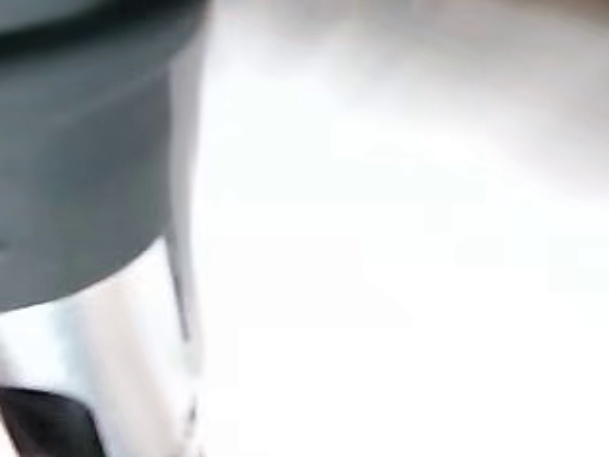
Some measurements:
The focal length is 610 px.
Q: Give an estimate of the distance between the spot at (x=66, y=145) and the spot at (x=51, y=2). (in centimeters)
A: 2 centimeters.
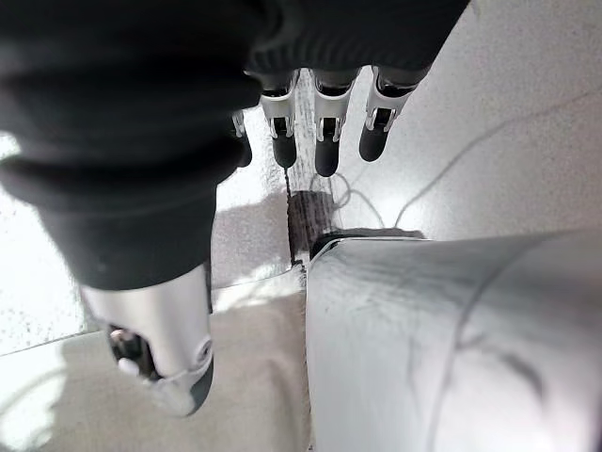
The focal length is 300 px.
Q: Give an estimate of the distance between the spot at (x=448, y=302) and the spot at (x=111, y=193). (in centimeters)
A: 11 centimeters.
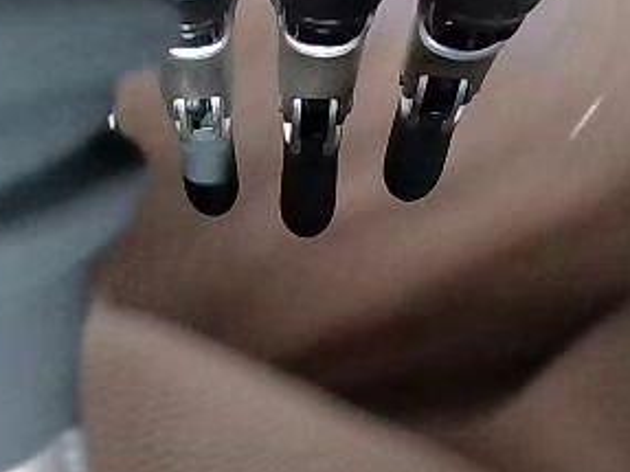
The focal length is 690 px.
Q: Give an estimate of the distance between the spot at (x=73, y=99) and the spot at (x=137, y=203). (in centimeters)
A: 1 centimeter.
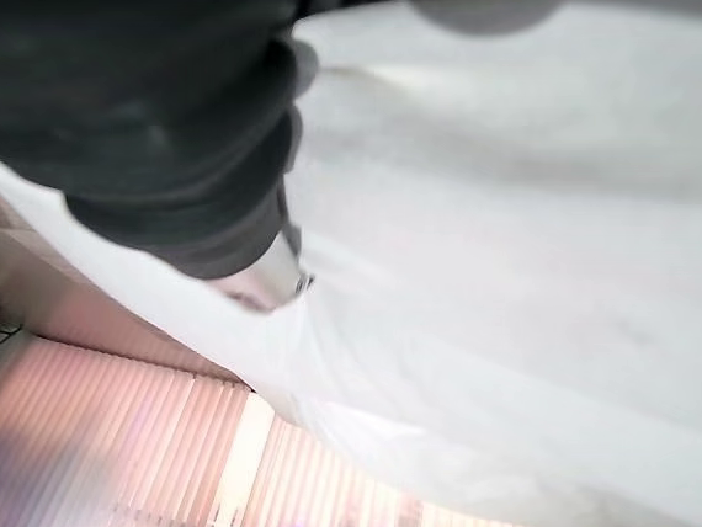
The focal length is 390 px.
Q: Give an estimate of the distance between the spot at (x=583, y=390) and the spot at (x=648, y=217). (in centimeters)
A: 7 centimeters.
